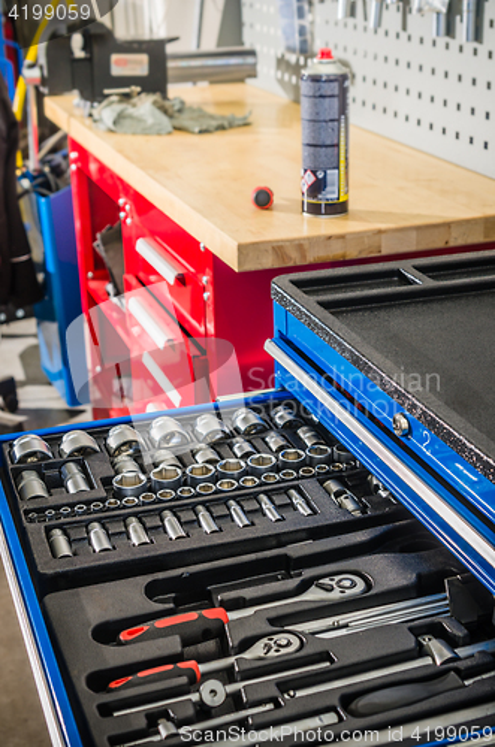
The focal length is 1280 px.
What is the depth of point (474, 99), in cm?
200.6
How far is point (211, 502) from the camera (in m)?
1.397
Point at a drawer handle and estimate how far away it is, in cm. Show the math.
Position in the image: (148, 323)
Edge pixels: (129, 299), (166, 344)
Size in the image = sqrt((166 - 129)^2 + (344 - 299)^2) = 58 px
Physical size: about 10.0 cm
Depth = focal length * physical size / size in the image = 1280 * 10.0 / 58 = 220.7 cm
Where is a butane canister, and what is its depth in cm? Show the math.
Position in the image: (325, 136)
Edge pixels: (325, 50), (325, 215)
Size in the image = 215 - 50 = 165 px
Physical size: about 22.3 cm
Depth = focal length * physical size / size in the image = 1280 * 22.3 / 165 = 173.0 cm
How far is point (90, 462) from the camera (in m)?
1.459
